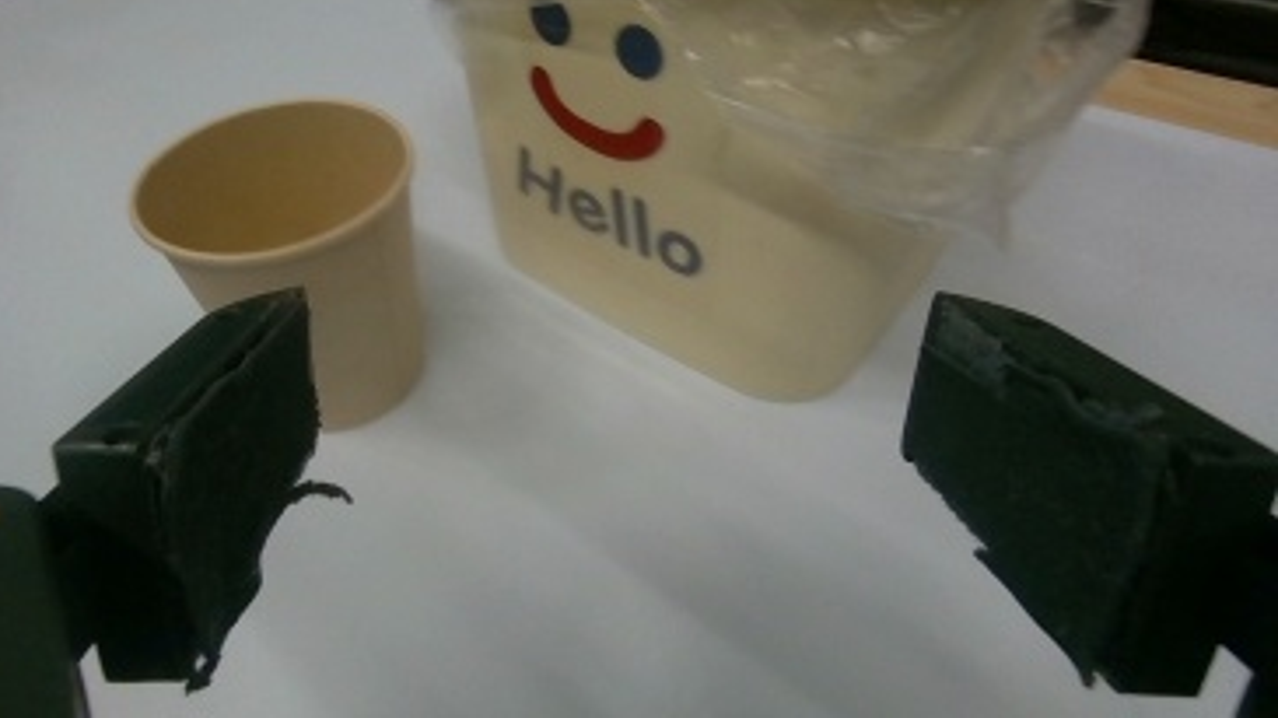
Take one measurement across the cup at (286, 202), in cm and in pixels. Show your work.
Real size ≈ 8.9 cm
Edges: (207, 123), (422, 338)
Size in the image = sqrt((422 - 207)^2 + (338 - 123)^2) = 304 px
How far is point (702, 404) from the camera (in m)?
0.24
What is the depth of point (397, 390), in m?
0.24
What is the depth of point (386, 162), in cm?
22.5
